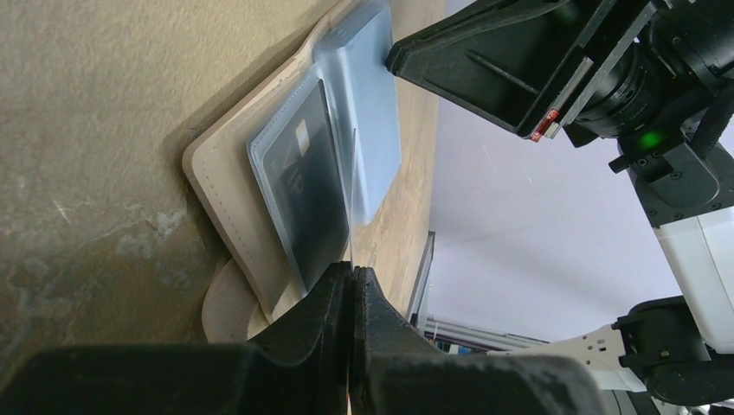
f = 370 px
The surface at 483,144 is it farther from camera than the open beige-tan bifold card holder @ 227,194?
Yes.
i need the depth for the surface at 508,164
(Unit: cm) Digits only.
64.6
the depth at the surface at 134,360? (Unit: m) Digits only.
0.032
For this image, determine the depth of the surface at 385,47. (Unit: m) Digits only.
0.181
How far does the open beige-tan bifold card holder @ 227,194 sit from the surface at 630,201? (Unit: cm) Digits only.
70.6
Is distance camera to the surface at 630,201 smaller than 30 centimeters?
No.
